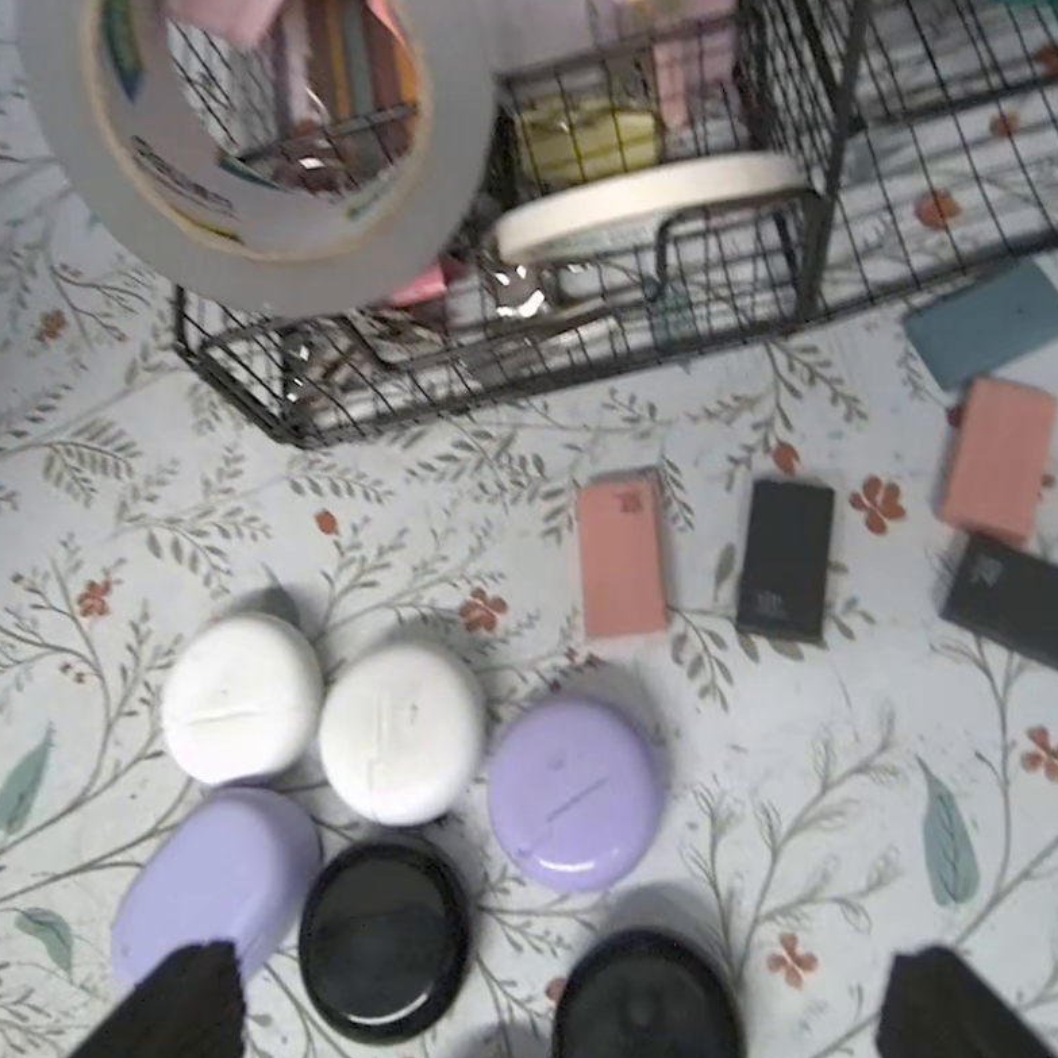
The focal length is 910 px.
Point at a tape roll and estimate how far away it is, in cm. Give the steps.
Position in the image: (289, 252)
Edge pixels: (20, 54), (491, 54)
Span in pixels = 491 - 20 = 471 px
Real span ≈ 11.1 cm
Depth = focal length × real span / span in pixels = 910 × 11.1 / 471 = 21.4 cm
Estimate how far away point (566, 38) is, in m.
0.28
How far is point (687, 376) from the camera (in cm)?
30.8
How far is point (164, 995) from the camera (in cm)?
8.3
